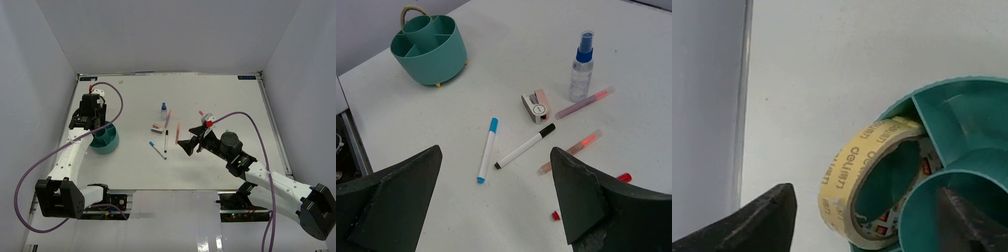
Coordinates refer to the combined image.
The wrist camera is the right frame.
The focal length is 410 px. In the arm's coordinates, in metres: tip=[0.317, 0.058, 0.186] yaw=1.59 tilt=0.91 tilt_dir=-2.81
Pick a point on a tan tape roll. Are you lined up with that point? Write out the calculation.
Tan tape roll: at (866, 175)
Where the gripper would land if lowered vertically: (941, 168)
Gap right in the image ≈ -0.019 m
Gap up in the image ≈ 0.002 m
Image right, in the arm's axes = (cos(yaw), sin(yaw)) = (cos(1.59), sin(1.59)) = (-0.019, 1.000)
Image up, in the arm's axes = (-sin(yaw), cos(yaw)) = (-1.000, -0.019)
Move = gap right × image right + gap up × image up = -0.019 × (-0.019, 1.000) + 0.002 × (-1.000, -0.019) = (-0.002, -0.019) m
Target = tip + move = (0.317, 0.058) + (-0.002, -0.019) = (0.315, 0.039) m
Length of the move = √((-0.002)² + (-0.019)²) = 0.019 m
Lined up (within 0.02 m)? 0.019 < 0.02, so yes
